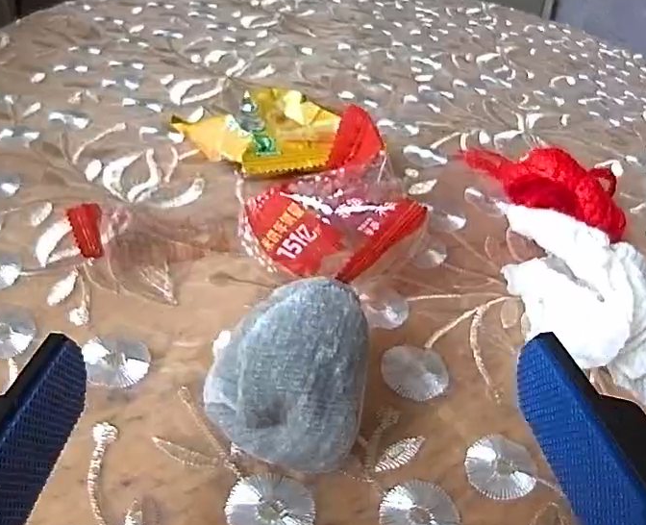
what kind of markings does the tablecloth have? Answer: shiny silvery discs and leafy embroidery
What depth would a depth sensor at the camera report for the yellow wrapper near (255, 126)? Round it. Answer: roughly 26 centimeters
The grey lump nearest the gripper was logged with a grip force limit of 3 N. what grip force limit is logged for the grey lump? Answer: 3 N
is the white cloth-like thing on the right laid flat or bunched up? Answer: bunched up
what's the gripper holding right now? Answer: nothing, the jaws are open
